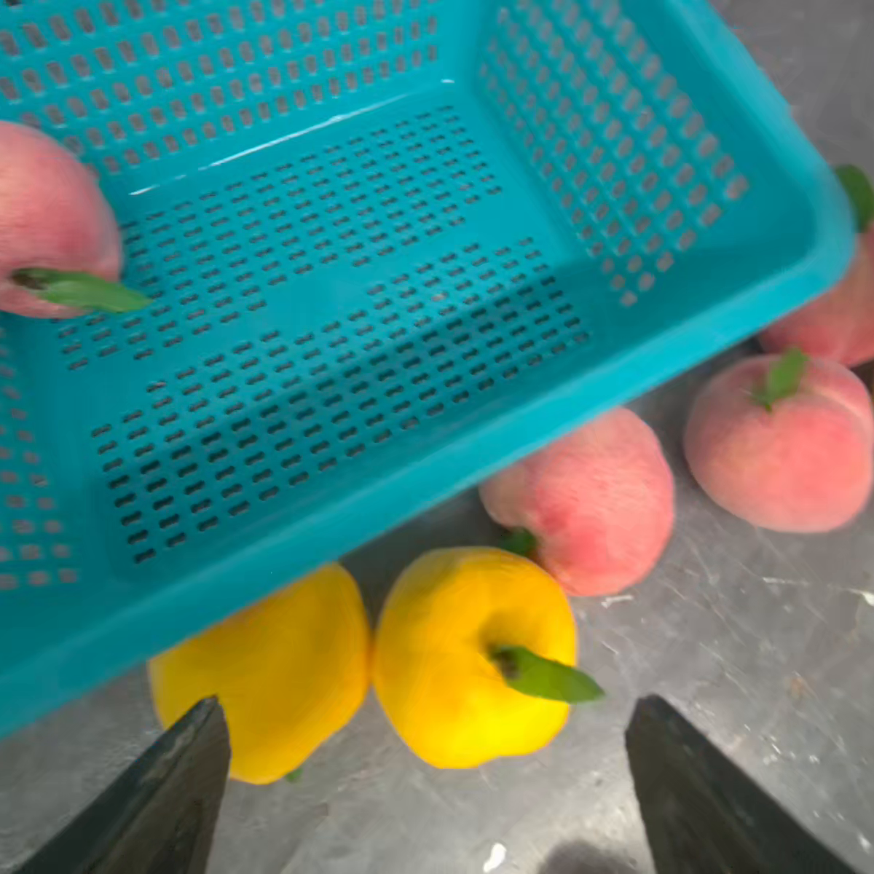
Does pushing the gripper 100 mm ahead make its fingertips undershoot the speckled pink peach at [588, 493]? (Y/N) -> N
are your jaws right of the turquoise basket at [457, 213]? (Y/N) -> N
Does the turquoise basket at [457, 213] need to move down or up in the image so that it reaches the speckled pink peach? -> down
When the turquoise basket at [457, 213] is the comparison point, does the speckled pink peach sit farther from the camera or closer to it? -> closer
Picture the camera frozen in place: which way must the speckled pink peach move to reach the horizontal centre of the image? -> left
